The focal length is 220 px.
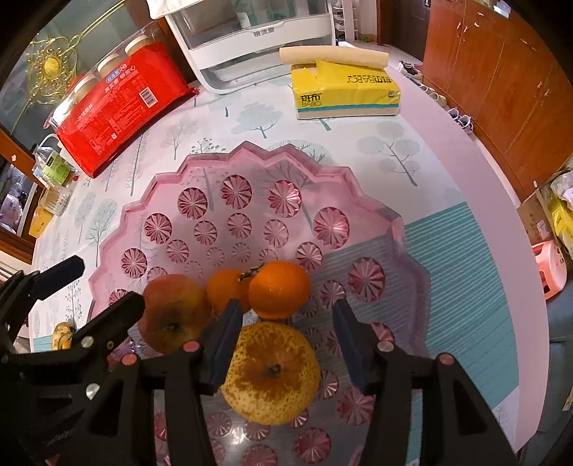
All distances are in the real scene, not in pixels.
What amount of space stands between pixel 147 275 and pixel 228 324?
0.14 meters

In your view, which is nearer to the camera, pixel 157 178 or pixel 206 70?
pixel 157 178

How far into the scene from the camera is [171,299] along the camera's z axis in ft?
0.45

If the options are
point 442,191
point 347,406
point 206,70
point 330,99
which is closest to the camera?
point 347,406

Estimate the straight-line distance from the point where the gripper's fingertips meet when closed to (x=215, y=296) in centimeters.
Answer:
5.9

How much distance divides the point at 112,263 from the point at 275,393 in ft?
0.60

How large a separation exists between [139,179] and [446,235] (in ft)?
1.36

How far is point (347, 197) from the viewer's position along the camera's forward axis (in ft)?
0.44

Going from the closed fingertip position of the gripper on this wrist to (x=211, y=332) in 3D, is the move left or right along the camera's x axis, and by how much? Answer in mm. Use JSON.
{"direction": "left", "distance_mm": 34}

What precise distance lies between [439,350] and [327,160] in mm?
219

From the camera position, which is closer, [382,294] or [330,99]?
[382,294]

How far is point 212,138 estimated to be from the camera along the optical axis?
0.27 meters

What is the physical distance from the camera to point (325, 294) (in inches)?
6.19

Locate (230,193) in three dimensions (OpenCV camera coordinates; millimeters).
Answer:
(-47, -44, 176)

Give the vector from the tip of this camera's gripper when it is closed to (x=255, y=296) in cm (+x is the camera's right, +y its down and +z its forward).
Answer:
(-2.2, -0.4, 1.1)

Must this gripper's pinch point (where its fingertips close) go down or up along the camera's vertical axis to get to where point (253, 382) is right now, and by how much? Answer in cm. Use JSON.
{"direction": "down", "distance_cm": 3.8}

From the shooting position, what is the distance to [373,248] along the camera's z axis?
0.13 m

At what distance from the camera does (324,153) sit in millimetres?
226

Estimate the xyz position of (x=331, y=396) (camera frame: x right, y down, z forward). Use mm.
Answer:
(30, 103, 122)

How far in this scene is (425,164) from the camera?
0.656ft

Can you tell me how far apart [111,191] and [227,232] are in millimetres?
296

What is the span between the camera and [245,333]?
0.410ft

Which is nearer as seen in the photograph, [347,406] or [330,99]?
[347,406]

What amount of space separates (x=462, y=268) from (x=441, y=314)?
50mm

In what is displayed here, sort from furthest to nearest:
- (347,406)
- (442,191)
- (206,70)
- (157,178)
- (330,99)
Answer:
(206,70)
(330,99)
(442,191)
(157,178)
(347,406)

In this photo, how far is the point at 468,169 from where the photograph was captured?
18.9 centimetres

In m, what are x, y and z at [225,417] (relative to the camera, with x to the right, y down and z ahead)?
(-0.051, 0.141, 0.134)
